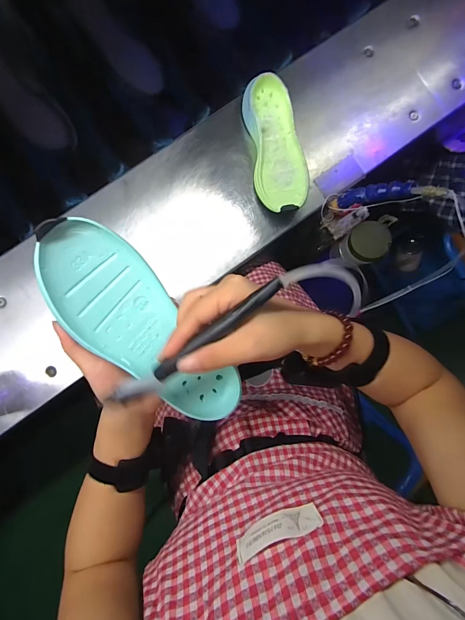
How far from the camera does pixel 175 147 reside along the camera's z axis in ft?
1.778

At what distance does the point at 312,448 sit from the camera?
14.26 inches

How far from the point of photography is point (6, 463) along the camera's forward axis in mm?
1129

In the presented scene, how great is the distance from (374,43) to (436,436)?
683 mm

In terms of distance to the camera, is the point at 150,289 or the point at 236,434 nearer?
the point at 150,289

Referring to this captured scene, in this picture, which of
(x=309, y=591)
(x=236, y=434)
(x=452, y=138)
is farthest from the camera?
(x=452, y=138)

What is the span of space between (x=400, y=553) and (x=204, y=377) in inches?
7.94

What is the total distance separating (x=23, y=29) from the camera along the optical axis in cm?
50.4

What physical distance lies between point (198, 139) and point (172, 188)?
96 millimetres

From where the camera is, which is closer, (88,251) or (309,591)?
(309,591)

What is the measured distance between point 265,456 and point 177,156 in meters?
0.487

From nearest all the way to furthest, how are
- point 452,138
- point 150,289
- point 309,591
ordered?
point 309,591 < point 150,289 < point 452,138

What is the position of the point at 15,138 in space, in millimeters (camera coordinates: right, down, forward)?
(-383, -304, 555)

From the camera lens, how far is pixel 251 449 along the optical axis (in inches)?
14.03

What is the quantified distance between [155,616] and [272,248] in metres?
0.571

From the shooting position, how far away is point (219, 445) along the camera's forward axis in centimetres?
39.0

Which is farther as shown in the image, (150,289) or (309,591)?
(150,289)

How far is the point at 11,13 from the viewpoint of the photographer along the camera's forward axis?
49.2cm

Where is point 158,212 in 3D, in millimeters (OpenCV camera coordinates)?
(-126, -166, 538)

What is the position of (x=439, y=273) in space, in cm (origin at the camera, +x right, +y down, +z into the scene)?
(32.1, -5.7, 48.7)

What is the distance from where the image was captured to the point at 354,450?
0.421m

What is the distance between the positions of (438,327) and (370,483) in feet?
3.703

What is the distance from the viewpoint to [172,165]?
1.778ft
